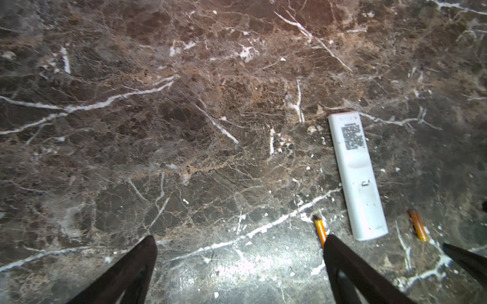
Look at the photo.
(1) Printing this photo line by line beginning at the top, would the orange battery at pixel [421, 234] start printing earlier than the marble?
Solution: No
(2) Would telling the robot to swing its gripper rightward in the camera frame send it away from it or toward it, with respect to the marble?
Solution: Away from it
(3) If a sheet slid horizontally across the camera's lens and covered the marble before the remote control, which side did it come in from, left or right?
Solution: Left
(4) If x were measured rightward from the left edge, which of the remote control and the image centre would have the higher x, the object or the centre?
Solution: The object
